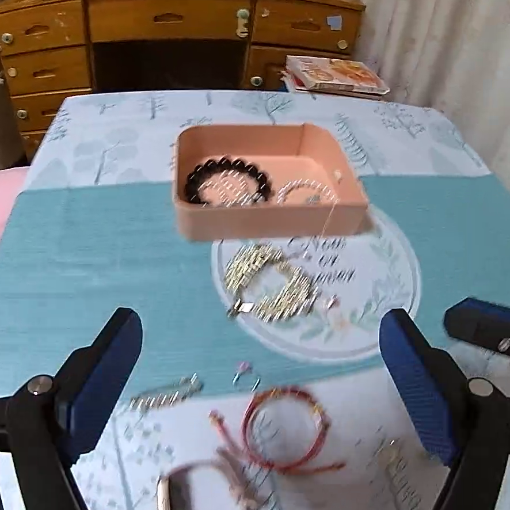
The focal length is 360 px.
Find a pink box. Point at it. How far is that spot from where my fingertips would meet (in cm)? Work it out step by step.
Where the fingertips would meet: pixel (255, 313), depth ≈ 13.1 cm
Pink box: pixel (304, 151), depth ≈ 42.3 cm
Forward = object depth − fingertip depth = 42.3 − 13.1 = 29.2 cm
Right of the fingertips ≈ 5.9 cm
Down from the fingertips ≈ -12.0 cm
Distance = √(forward² + right² + down²) = √(29.2² + 5.9² + (-12.0)²) = 32.1 cm
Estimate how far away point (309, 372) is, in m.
0.254
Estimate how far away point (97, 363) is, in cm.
8.0
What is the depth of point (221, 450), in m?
0.207
